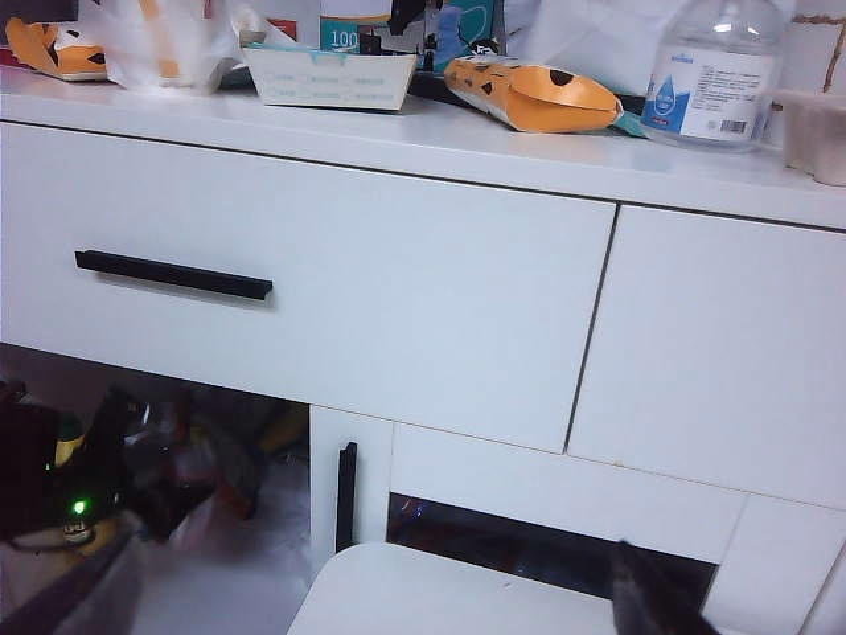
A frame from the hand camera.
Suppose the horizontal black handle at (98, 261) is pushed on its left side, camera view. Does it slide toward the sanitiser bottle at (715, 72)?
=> yes
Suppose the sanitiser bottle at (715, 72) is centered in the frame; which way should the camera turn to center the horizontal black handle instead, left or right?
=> left
